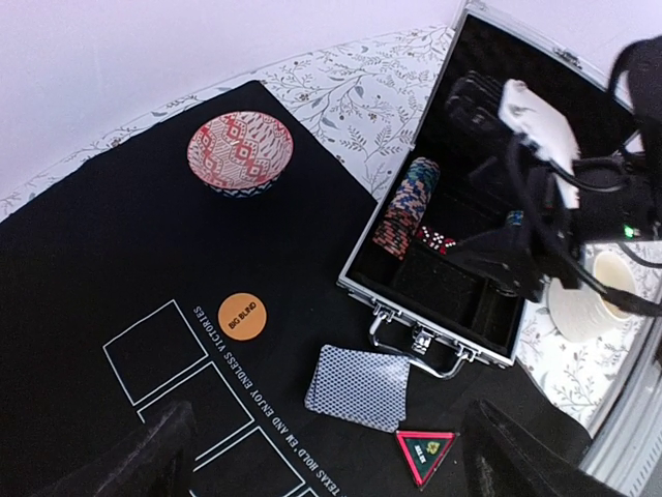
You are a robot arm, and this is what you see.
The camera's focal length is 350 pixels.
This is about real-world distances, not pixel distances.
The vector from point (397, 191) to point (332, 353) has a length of 0.197 m.
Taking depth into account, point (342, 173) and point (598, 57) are 0.578 m apart.
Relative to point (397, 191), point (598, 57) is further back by 0.083 m.
